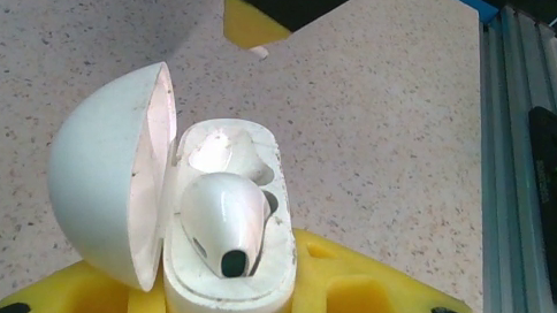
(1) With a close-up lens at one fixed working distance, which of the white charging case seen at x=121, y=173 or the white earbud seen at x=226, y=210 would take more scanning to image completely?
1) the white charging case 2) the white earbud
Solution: 1)
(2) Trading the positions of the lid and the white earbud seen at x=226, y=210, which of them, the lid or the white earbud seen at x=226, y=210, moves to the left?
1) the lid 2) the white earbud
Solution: 2)
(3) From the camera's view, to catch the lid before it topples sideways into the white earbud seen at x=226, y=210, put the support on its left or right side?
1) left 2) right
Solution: 2)
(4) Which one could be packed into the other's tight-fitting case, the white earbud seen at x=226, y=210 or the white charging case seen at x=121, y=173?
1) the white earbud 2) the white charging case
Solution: 1)
